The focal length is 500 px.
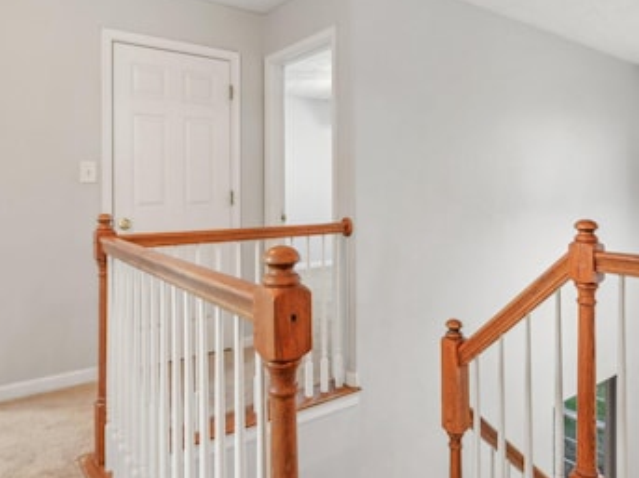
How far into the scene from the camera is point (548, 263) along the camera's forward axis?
4.04 m

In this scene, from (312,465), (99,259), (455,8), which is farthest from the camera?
(455,8)

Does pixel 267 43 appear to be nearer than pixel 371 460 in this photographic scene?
No

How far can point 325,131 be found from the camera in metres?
7.03

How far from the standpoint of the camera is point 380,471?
9.62ft

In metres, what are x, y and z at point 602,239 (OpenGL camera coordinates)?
(2.71, 0.02, -4.63)

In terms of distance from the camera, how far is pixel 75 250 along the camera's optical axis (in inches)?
117

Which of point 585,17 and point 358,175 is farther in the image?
point 585,17

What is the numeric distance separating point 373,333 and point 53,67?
92.7 inches

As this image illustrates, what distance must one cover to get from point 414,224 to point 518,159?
1282mm

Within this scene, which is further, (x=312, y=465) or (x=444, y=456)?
(x=444, y=456)

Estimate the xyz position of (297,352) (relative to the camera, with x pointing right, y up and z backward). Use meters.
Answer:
(-0.04, -0.20, -0.93)

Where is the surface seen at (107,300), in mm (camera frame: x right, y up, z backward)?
(-874, -242, -2149)

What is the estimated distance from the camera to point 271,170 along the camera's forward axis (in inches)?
138

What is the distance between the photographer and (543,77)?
386 cm

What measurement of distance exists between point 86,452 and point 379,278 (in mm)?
1636

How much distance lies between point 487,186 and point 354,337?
60.1 inches

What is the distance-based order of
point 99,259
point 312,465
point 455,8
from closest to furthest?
point 99,259 → point 312,465 → point 455,8

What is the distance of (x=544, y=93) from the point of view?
3.88 m

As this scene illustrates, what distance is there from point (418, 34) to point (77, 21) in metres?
2.02

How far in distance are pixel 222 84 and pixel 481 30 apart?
1.86m

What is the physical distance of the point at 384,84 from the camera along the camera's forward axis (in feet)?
9.30

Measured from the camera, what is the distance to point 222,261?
10.9ft
